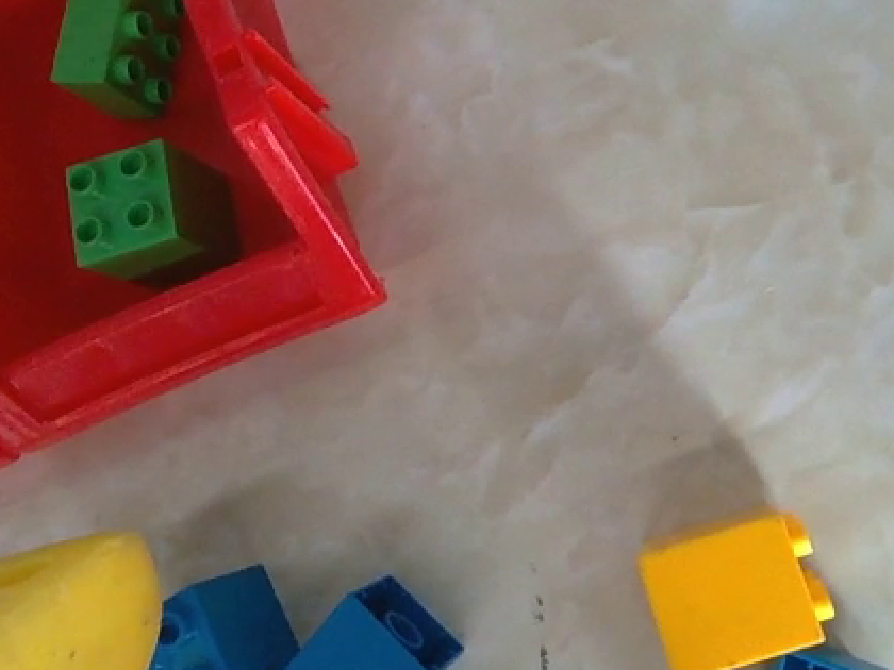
[request] Say whether the arm needs to shift left or right to align with the square green brick at [139, 209].
a. right b. left
[reply] b. left
[request] Tell me whether the yellow cube sits left of the fingers.
a. No b. Yes
[reply] a. No
[request] What left/right and up/down correction puts the long green brick at [124, 7] dead ahead of the jaws?
a. left: 0.14m / up: 0.03m b. left: 0.14m / down: 0.03m c. right: 0.14m / down: 0.03m d. right: 0.14m / up: 0.03m
[reply] a. left: 0.14m / up: 0.03m
[request] camera view, up or down, to get the fingers pointed at the yellow cube
a. down b. up
[reply] a. down
